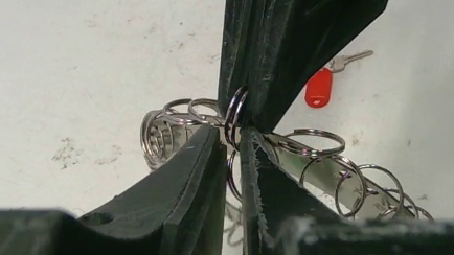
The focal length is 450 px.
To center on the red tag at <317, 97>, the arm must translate right.
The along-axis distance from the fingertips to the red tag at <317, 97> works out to 6.7 inches.
